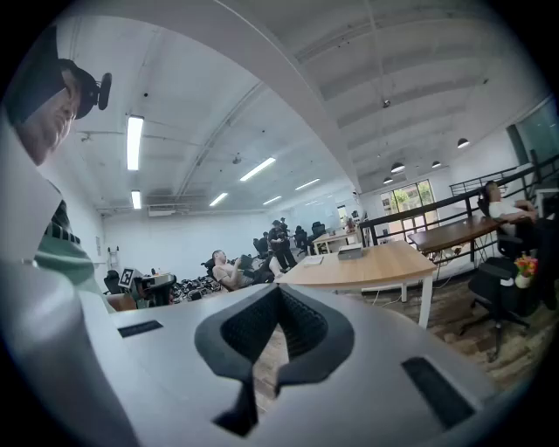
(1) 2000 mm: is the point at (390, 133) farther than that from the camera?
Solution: yep
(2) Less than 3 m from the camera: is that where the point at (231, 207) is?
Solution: nope
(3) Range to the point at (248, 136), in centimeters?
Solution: 300.5 cm
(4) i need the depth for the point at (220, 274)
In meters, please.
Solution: 1.634 m
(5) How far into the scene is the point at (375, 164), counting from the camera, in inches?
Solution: 223.5 in
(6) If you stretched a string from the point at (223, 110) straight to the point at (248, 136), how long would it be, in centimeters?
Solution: 120.2 cm
